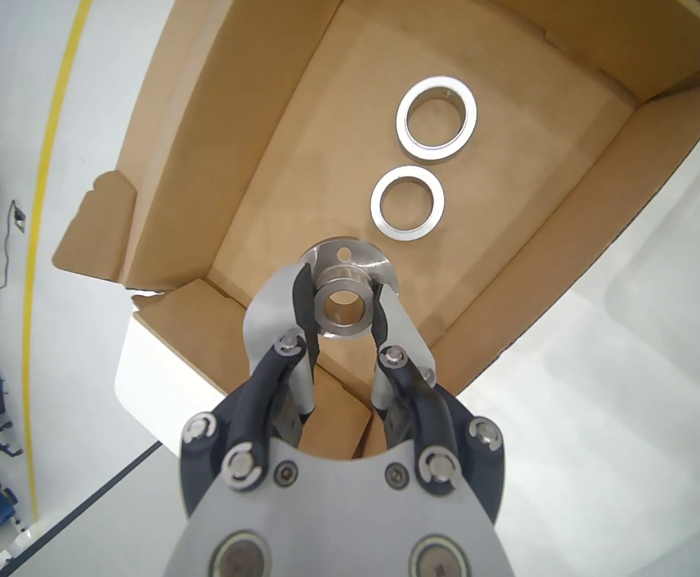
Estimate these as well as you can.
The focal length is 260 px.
depth to the surface at <144, 365>: 12.4 inches
the flanged bushing seen at <357, 257> distance to camera: 5.0 inches
the surface at <439, 90> to the surface at <144, 365> straight line: 16.1 inches
depth order the surface at <439, 90> vs the surface at <68, 460> - farther: the surface at <68, 460>
